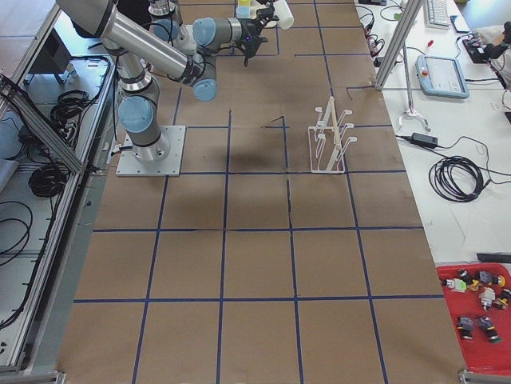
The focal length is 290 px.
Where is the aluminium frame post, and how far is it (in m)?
(408, 14), 1.104 m
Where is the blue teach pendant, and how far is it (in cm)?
(438, 76), 151.3 cm
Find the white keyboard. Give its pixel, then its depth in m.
(437, 14), 1.762 m
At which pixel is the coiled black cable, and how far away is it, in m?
(455, 178), 1.214 m
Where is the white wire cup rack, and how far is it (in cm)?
(330, 154), 107.2 cm
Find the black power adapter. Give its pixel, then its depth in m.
(416, 137), 1.333 m
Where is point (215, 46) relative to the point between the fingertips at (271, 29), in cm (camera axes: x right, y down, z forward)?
-19.1, 13.1, -14.1
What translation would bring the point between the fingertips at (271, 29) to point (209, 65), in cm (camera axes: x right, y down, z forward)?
-21.1, 19.5, -14.6
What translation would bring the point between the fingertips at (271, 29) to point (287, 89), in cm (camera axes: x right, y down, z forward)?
8.9, 12.4, 30.1
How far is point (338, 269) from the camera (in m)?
0.98
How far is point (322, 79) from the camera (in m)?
1.44
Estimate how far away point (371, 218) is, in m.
1.07
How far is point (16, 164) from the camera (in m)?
1.96
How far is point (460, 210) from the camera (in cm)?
116.4
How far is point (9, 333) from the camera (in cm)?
149.2
